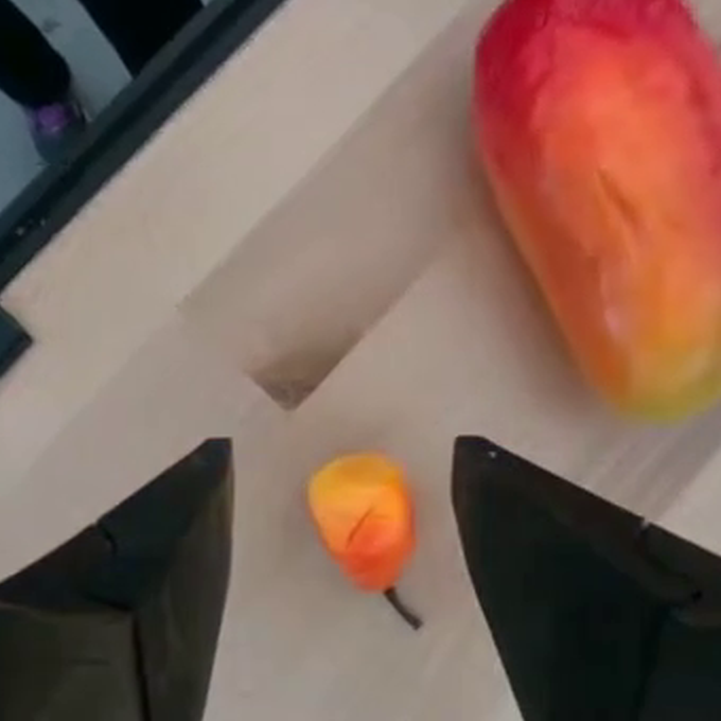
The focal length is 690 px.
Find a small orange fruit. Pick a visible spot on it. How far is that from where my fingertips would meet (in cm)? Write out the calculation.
Where the fingertips would meet: pixel (340, 462), depth ≈ 10.9 cm
Small orange fruit: pixel (361, 518), depth ≈ 16.7 cm
Forward = object depth - fingertip depth = 16.7 - 10.9 = 5.8 cm
Right of the fingertips ≈ 1.1 cm
Down from the fingertips ≈ 2.4 cm
Straight-line distance = sqrt(forward^2 + right^2 + down^2) = sqrt(5.8^2 + 1.1^2 + 2.4^2) = 6.4 cm
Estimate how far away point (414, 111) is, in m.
0.212
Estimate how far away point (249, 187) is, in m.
0.213
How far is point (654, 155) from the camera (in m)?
0.151
